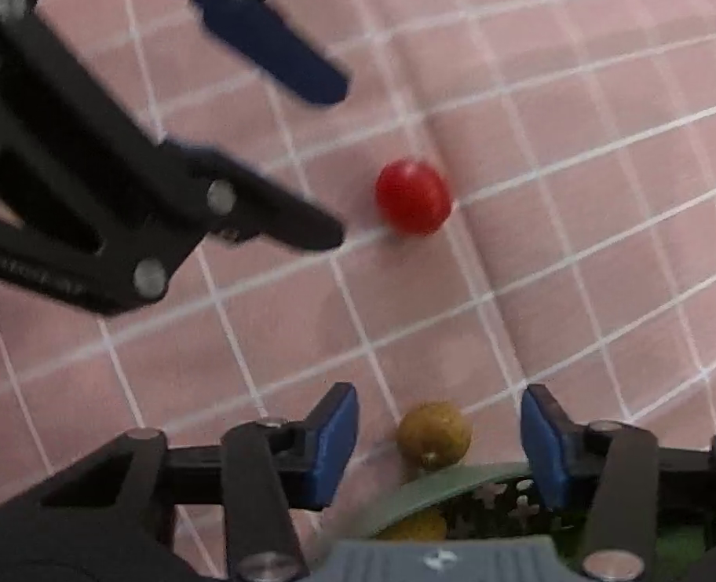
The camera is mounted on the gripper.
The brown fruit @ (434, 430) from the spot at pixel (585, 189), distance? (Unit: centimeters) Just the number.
12.2
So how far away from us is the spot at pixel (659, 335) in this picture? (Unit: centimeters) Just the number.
23.8
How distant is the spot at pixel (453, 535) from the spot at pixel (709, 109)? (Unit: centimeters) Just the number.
23.7
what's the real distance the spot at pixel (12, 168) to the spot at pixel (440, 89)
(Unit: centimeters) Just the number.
18.1
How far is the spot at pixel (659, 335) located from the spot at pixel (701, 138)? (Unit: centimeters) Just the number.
10.2
